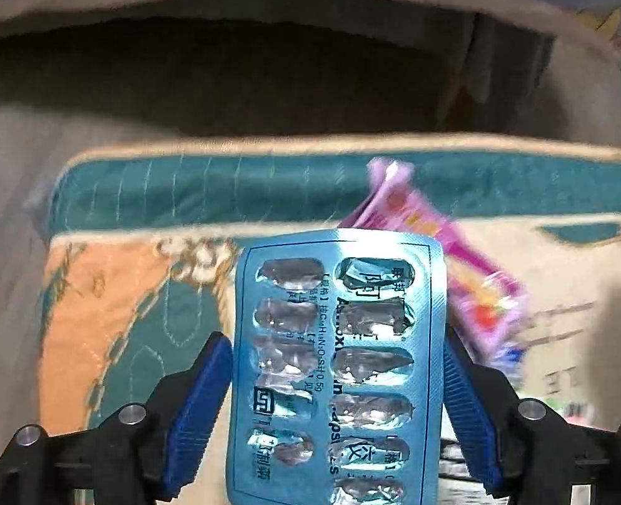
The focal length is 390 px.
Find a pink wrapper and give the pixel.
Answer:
[434, 234]

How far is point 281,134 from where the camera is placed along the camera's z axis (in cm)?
53.8

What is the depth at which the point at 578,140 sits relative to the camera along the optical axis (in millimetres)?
596

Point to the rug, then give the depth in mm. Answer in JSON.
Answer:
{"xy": [127, 303], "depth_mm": 194}

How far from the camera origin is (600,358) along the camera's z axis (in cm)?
19.3

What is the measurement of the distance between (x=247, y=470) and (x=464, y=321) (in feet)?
0.41

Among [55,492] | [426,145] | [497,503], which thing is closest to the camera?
[55,492]

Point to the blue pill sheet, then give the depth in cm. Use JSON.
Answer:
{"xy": [337, 384], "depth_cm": 11.0}

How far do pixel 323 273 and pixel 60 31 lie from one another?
0.93 metres

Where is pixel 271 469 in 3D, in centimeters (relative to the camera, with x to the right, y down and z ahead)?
(-1.3, 6.9, 10.9)

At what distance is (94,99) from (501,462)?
0.71 meters

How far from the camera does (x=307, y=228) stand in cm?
21.7

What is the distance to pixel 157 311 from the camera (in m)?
0.19

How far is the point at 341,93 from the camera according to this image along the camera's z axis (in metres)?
0.58

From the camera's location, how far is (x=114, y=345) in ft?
0.60

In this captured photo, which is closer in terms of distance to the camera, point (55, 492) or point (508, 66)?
point (55, 492)

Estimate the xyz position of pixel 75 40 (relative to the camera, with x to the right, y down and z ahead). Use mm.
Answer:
(-514, -444, 621)

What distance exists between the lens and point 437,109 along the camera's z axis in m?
0.57

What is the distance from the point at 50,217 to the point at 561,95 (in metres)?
0.90
